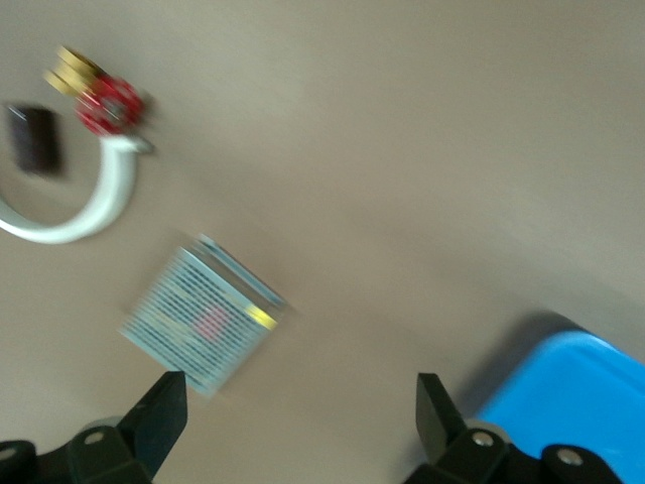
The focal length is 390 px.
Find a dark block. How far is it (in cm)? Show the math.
Pixel: (32, 139)
Endpoints: (29, 104), (40, 175)
Size in pixels = √((40 - 29)² + (175 - 104)²) = 72 px
Real size ≈ 6.2 cm
Distance from the camera = focal length · real size / size in pixels = 390 · 6.2 / 72 = 33.6 cm
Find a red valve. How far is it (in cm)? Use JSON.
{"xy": [109, 100], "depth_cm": 31.7}
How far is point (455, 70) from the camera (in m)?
0.325
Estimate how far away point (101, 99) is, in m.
0.313
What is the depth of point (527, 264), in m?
0.357
